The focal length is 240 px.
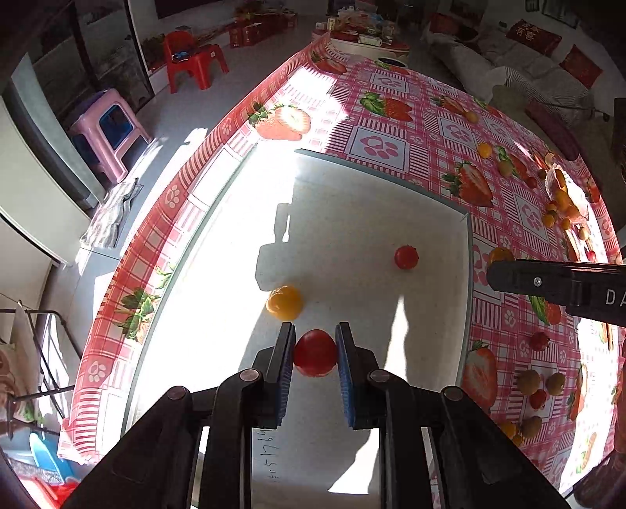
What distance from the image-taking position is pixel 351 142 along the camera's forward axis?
0.256 meters

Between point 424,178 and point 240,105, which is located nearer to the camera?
point 240,105

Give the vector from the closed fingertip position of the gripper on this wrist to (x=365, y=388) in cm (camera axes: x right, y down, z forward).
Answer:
(1.8, 0.9, -5.3)

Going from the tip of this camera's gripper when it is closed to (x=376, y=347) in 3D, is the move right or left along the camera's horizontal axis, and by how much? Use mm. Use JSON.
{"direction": "right", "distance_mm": 45}

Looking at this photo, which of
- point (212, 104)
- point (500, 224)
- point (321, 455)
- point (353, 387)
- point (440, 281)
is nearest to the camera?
point (353, 387)

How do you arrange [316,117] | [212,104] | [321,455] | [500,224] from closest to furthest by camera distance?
1. [321,455]
2. [500,224]
3. [316,117]
4. [212,104]

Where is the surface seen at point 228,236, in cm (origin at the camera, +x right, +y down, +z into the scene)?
(-7.2, -2.5, 18.8)

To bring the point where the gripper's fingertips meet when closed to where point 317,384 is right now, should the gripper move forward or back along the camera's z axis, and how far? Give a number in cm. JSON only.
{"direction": "forward", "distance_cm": 2.1}

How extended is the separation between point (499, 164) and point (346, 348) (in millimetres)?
369

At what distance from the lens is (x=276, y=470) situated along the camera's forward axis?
0.123m

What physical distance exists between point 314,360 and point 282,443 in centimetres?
8.2

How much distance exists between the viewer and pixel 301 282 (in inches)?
7.06

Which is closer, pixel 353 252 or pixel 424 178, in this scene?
pixel 353 252

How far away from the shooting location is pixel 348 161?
0.193 m

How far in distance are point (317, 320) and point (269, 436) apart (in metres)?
0.092

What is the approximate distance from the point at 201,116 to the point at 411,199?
4.809ft

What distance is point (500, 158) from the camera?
0.288m

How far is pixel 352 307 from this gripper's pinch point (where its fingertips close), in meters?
0.052

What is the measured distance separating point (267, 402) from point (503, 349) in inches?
8.77

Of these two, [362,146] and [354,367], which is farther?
[362,146]

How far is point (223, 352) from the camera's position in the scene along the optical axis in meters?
0.154

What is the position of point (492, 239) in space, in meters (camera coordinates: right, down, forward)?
(0.199, -0.032, 0.217)

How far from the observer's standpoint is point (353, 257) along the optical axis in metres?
0.191

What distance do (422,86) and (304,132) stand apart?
33.3 cm

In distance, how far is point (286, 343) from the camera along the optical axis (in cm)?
10.3

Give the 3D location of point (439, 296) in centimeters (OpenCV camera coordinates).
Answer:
(10.4, 2.5, 18.4)

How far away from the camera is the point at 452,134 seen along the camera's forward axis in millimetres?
291
